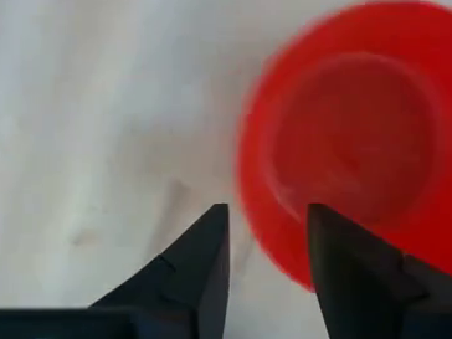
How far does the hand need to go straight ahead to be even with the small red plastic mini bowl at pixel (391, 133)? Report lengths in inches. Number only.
3.2
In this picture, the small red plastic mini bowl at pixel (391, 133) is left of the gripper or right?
right
